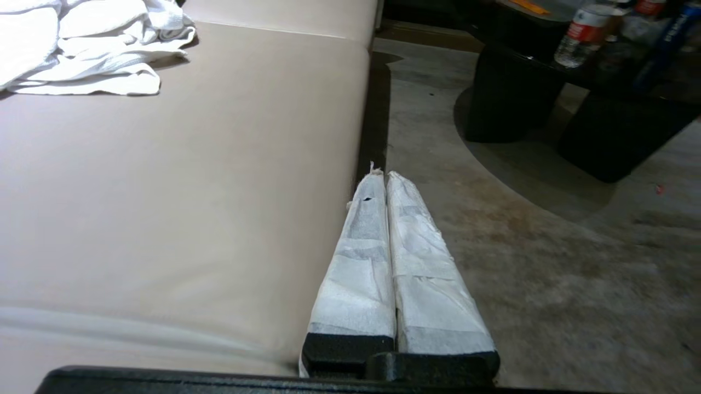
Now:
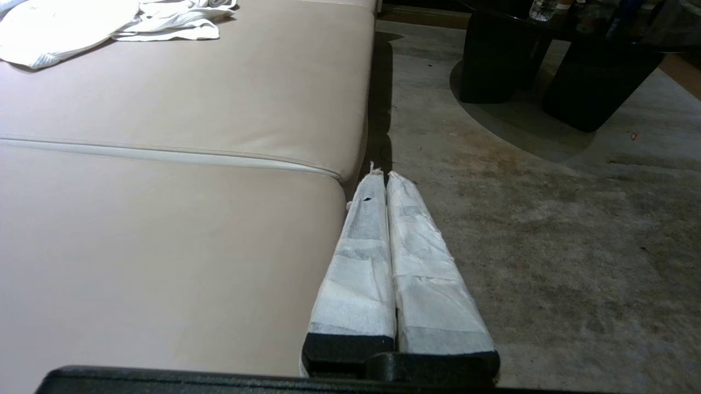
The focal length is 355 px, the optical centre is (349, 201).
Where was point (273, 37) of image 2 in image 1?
[234, 90]
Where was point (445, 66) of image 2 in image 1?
[448, 95]
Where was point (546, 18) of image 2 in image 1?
[576, 64]
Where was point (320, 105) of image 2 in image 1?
[282, 214]
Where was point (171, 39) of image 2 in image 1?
[91, 93]
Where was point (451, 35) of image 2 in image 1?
[455, 58]
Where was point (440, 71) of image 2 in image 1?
[443, 101]
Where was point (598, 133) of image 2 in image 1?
[620, 183]
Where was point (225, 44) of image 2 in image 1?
[166, 102]
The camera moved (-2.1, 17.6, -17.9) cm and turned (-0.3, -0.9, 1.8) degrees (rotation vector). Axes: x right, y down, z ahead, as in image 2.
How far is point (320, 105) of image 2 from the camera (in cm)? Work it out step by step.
In image 1: (282, 214)
Lens distortion: small
Without the rotation = (282, 214) rotated by (0.3, 0.9, -1.8) degrees = (288, 214)
Shift in y = 214 - 105 = 109 px
Pixels from centre = 214 - 201 = 13 px
Depth = (focal length * move down - pixels from centre * move ahead) / shift = (355 * 17.6 - 13 * (-17.9)) / 109 = (6248 - (-232.7)) / 109 = 6480.7 / 109 = 59.5 cm
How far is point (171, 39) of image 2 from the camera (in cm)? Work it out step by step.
In image 1: (91, 93)
Lens distortion: small
Without the rotation = (91, 93) rotated by (0.3, 0.9, -1.8) degrees = (96, 100)
Shift in x = 96 - 171 = -75 px
Pixels from centre = 96 - 349 = -253 px
Depth = (focal length * move right - pixels from centre * move ahead) / shift = (355 * (-2.1) - (-253) * (-17.9)) / (-75) = (-745.5 - 4528.7) / (-75) = -5274.2 / (-75) = 70.3 cm
